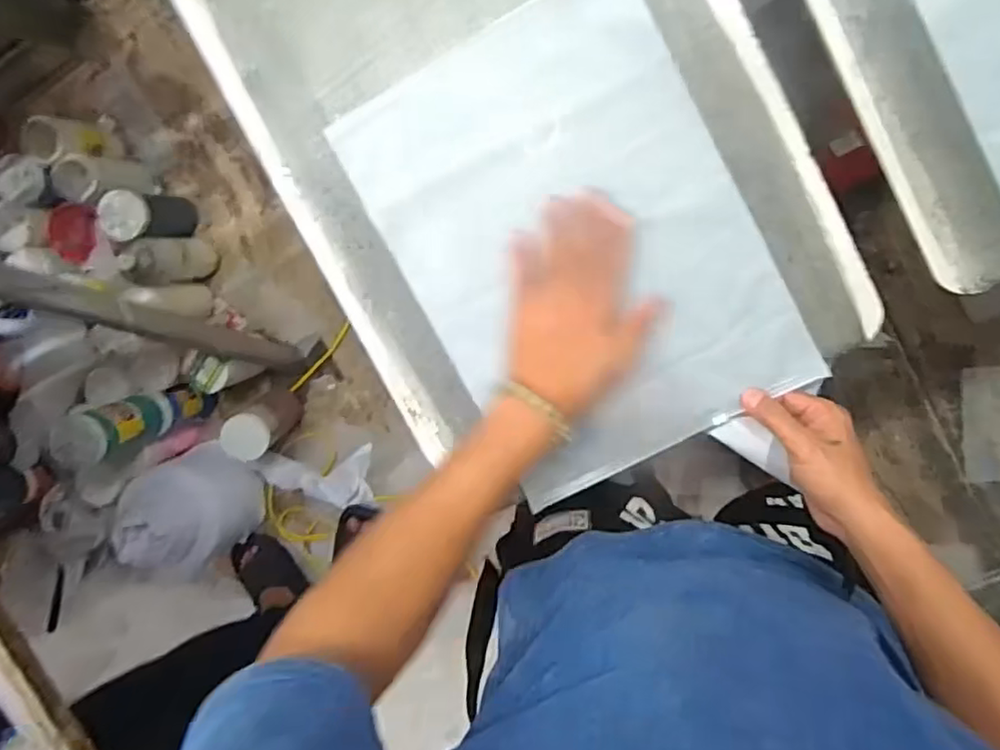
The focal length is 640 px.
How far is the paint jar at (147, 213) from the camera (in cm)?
128.5
